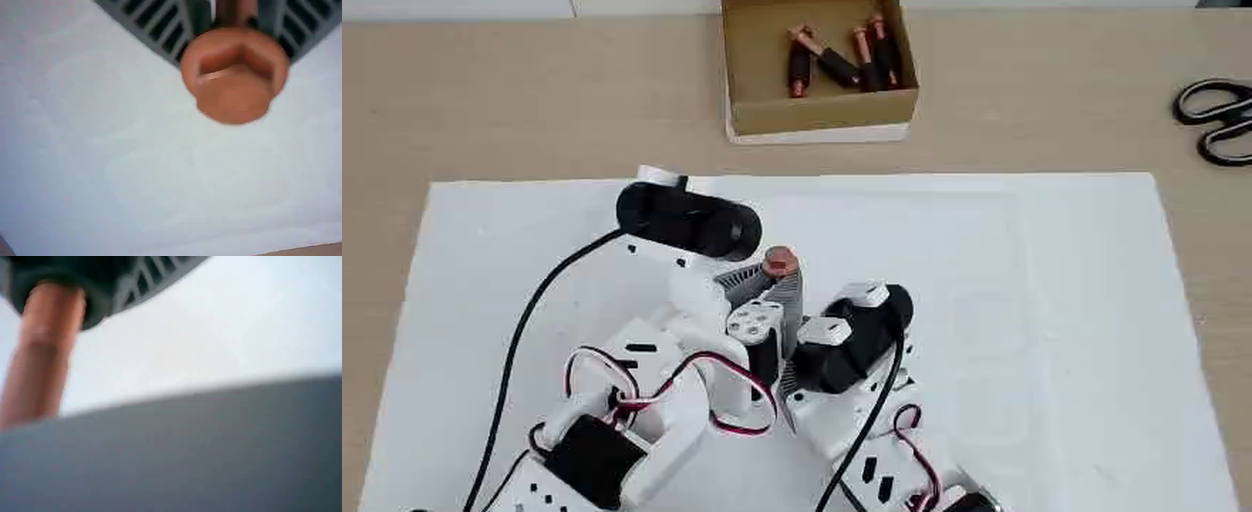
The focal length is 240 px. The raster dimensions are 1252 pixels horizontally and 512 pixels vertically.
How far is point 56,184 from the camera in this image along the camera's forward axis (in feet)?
0.68

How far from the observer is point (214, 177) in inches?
10.24

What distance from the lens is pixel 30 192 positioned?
0.20 metres
